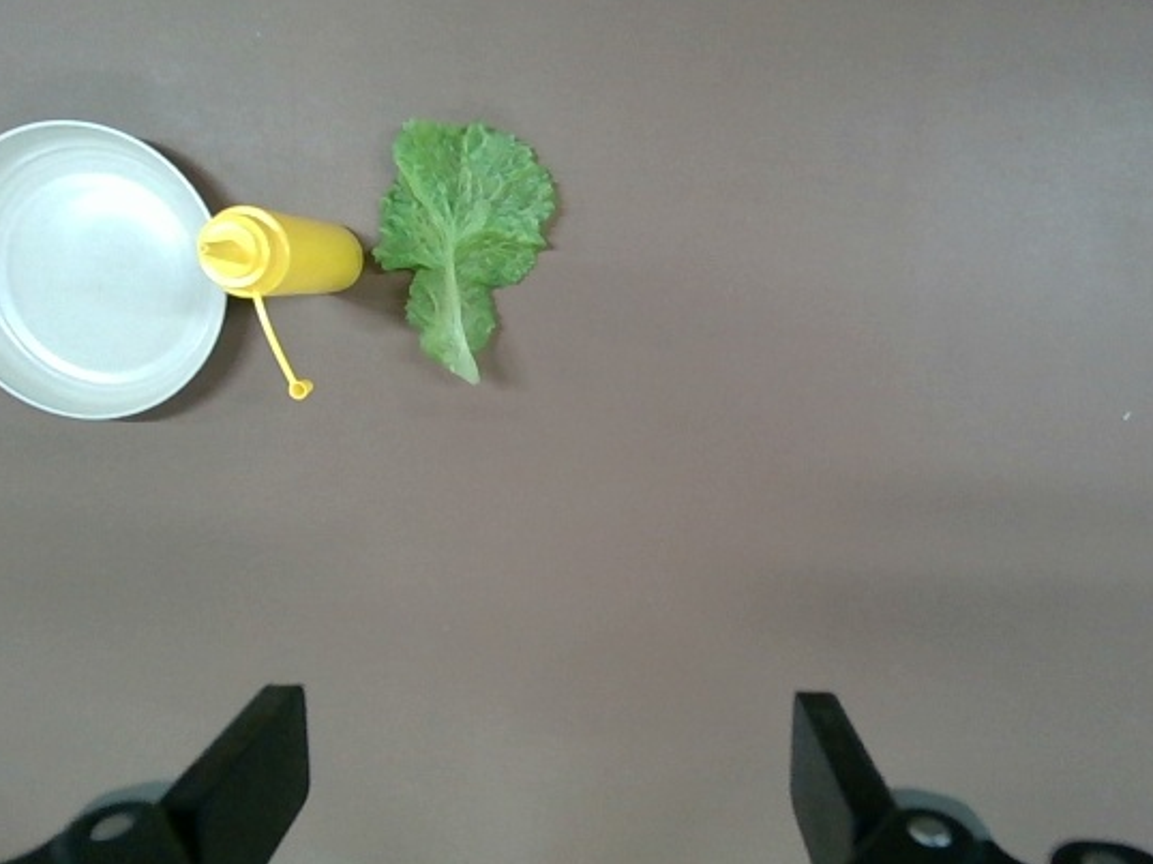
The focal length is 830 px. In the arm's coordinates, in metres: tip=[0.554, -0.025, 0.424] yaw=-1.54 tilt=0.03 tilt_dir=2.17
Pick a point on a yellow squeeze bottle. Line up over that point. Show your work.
Yellow squeeze bottle: pixel (256, 254)
Going straight down, the gripper lands at: (607, 412)
Error right in the image ≈ -0.176 m
Error up in the image ≈ 0.106 m
Image right, in the arm's axes = (cos(yaw), sin(yaw)) = (cos(-1.54), sin(-1.54)) = (0.031, -1.000)
Image up, in the arm's axes = (-sin(yaw), cos(yaw)) = (1.000, 0.031)
Move = error right × image right + error up × image up = -0.176 × (0.031, -1.000) + 0.106 × (1.000, 0.031) = (0.101, 0.179) m
New position = tip + move = (0.554, -0.025) + (0.101, 0.179) = (0.655, 0.154) m
Length of the move = √(0.101² + 0.179²) = 0.206 m
Lined up already (within 0.02 m)? 0.206 ≥ 0.02, so no
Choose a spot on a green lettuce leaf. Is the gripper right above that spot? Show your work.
Green lettuce leaf: pixel (470, 200)
Going straight down, the gripper lands at: (607, 412)
Error right in the image ≈ -0.089 m
Error up in the image ≈ 0.147 m
Image right, in the arm's axes = (cos(yaw), sin(yaw)) = (cos(-1.54), sin(-1.54)) = (0.031, -1.000)
Image up, in the arm's axes = (-sin(yaw), cos(yaw)) = (1.000, 0.031)
Move = error right × image right + error up × image up = -0.089 × (0.031, -1.000) + 0.147 × (1.000, 0.031) = (0.144, 0.094) m
New position = tip + move = (0.554, -0.025) + (0.144, 0.094) = (0.698, 0.069) m
Length of the move = √(0.144² + 0.094²) = 0.172 m
Lined up (within 0.02 m)? 0.172 ≥ 0.02, so no
